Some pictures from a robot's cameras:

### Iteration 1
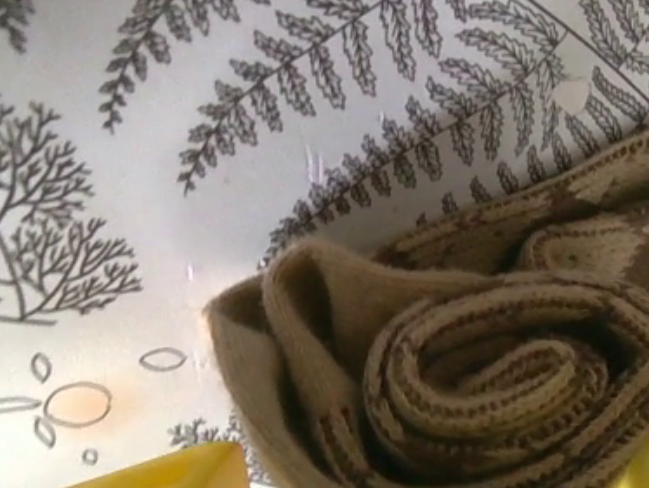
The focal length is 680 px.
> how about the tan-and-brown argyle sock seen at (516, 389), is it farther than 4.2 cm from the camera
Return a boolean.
true
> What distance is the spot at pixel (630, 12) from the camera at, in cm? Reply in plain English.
In camera coordinates, the spot at pixel (630, 12) has a depth of 9.7 cm.
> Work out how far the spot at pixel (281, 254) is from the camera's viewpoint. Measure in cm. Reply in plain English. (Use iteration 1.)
Along the camera's viewing axis, the spot at pixel (281, 254) is 9.9 cm out.

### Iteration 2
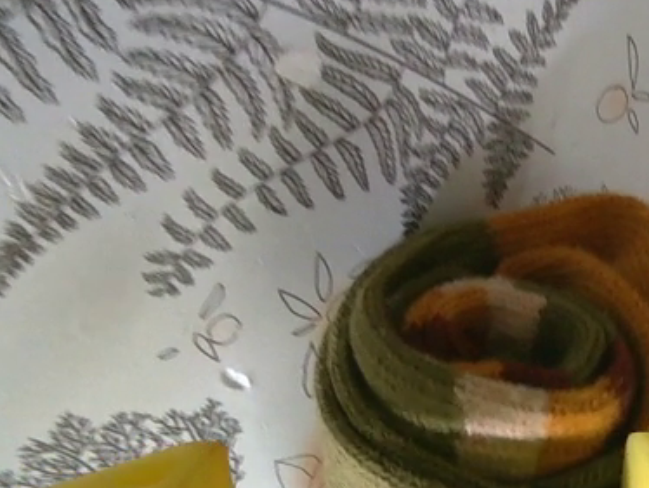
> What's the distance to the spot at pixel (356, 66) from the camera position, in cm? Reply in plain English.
The spot at pixel (356, 66) has a depth from the camera of 10.6 cm.
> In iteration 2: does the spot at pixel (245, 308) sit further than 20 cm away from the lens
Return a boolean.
false
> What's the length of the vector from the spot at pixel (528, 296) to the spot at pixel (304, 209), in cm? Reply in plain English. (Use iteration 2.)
The spot at pixel (528, 296) and the spot at pixel (304, 209) are 4.0 cm apart.
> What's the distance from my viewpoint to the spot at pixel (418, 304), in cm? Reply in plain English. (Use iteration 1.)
Looking through the camera, the spot at pixel (418, 304) is about 9.3 cm away.
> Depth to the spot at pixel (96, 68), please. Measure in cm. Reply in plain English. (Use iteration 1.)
The spot at pixel (96, 68) has a depth from the camera of 8.0 cm.
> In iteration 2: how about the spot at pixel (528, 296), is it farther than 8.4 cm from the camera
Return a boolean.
true
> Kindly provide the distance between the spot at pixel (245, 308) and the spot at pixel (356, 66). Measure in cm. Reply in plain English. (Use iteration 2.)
The Euclidean distance from the spot at pixel (245, 308) to the spot at pixel (356, 66) measures 4.6 cm.
